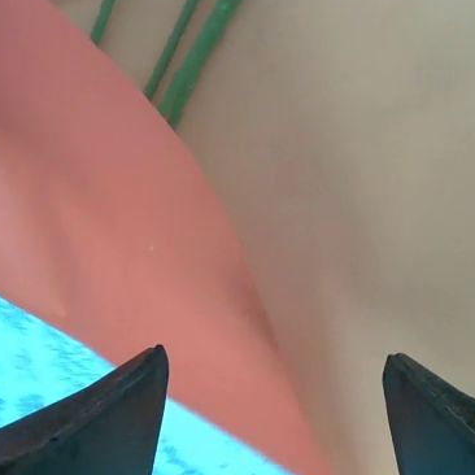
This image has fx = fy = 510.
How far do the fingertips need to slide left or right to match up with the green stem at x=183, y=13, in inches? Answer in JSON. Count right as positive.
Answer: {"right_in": -1.8}
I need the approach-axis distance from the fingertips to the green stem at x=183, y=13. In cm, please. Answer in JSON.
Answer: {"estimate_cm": 17.6}
